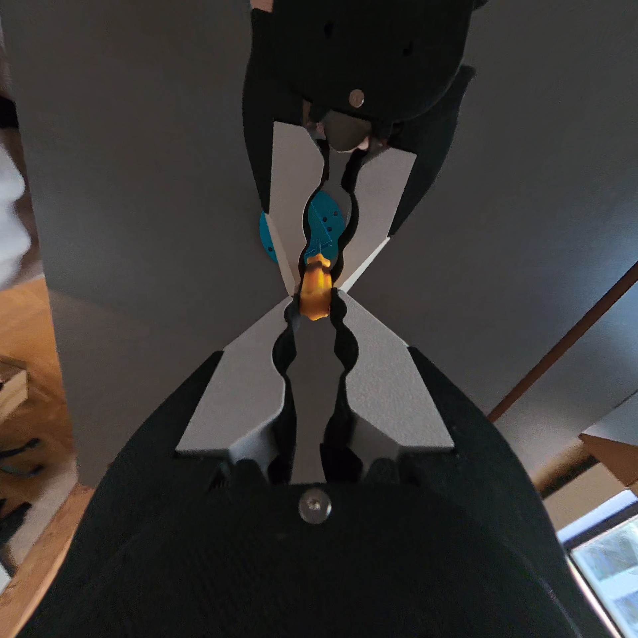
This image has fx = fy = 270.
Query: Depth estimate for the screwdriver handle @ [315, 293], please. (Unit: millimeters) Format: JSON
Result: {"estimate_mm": 132}
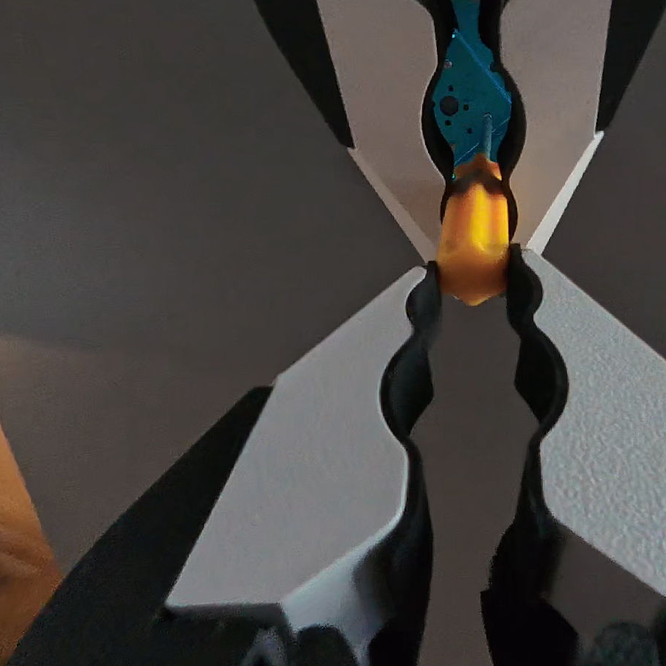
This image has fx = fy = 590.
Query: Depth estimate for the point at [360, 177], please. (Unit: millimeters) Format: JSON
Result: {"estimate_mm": 274}
